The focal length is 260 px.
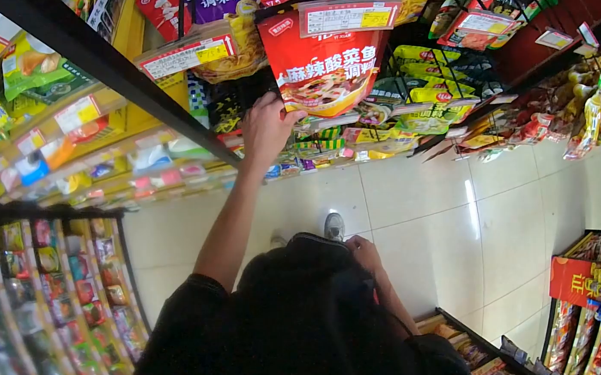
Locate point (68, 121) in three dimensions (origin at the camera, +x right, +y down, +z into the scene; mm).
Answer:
(-352, -102, 275)

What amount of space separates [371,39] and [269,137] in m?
0.230

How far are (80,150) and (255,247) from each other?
1.138 meters

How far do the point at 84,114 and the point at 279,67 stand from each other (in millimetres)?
300

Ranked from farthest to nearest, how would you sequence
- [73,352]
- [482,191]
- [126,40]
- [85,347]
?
[482,191] > [85,347] > [73,352] > [126,40]

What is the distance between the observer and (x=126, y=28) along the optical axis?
0.877 feet

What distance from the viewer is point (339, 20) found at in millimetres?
214

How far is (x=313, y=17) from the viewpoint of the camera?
207 mm

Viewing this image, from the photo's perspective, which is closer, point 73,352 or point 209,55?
point 209,55

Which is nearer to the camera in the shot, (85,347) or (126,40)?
(126,40)

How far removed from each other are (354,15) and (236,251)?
1.242 ft

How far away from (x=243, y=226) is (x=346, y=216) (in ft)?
3.869

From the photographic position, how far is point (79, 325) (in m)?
0.808

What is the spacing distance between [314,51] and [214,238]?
0.326 m

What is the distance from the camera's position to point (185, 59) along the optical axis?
221 mm

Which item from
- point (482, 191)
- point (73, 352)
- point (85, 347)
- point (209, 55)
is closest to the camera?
point (209, 55)

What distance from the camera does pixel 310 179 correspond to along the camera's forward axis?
1.529 meters

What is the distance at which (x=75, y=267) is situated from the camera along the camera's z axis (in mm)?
954

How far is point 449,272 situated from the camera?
4.980 feet

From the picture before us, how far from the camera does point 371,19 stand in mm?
216

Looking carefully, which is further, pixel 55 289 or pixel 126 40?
pixel 55 289

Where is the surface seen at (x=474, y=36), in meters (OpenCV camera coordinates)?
(0.395, -0.335, 0.422)

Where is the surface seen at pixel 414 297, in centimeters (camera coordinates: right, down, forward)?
(74.9, 71.2, 149.4)
